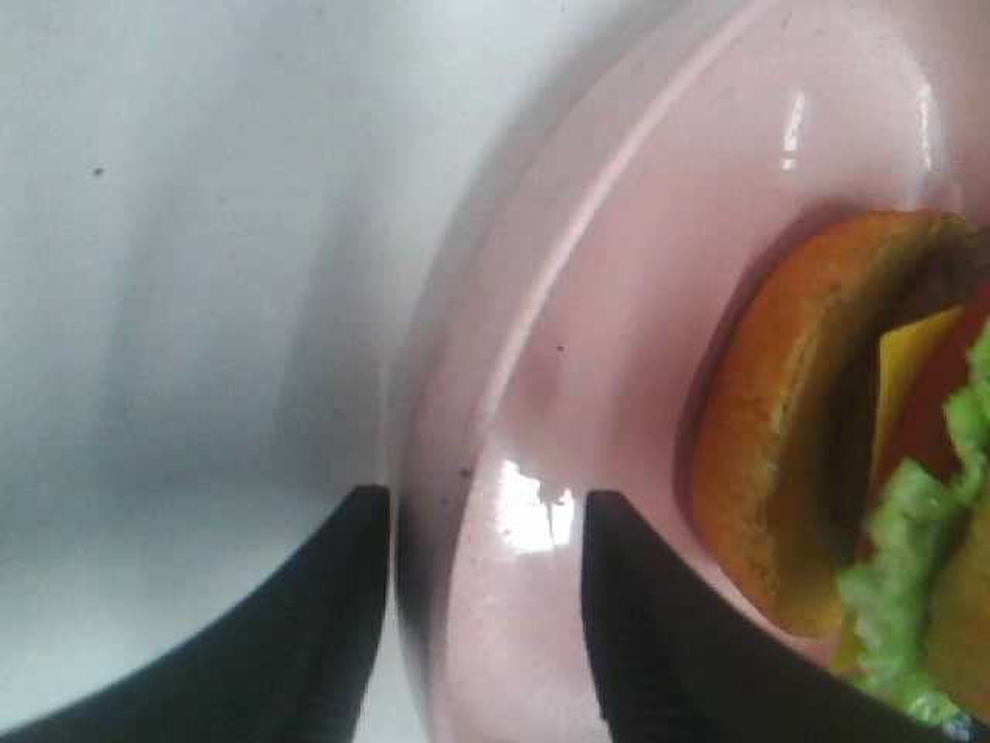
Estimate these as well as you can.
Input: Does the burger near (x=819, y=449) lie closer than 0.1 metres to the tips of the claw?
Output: Yes
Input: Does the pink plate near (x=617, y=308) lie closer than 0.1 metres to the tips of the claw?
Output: Yes
